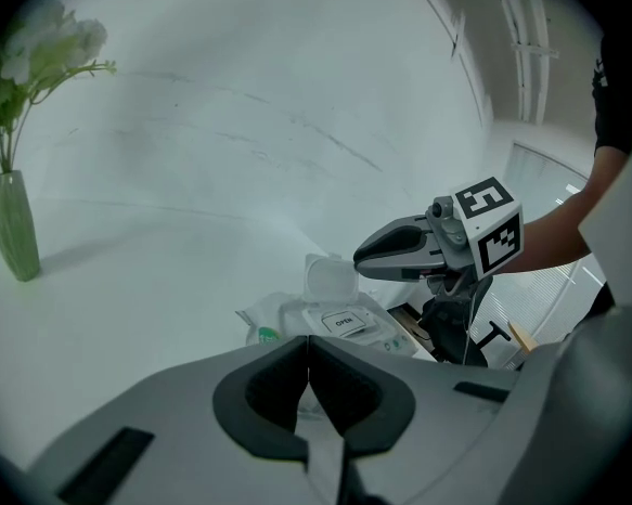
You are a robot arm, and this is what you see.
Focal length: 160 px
The z-distance from the camera to point <308, 201> is 22.1 inches.
The camera is separated from point <364, 201> by 27.8 inches.
The direct distance between point <203, 344> and point <178, 258> works out to 6.5 inches.
Point <389, 228> sits 8.7 inches from the camera.
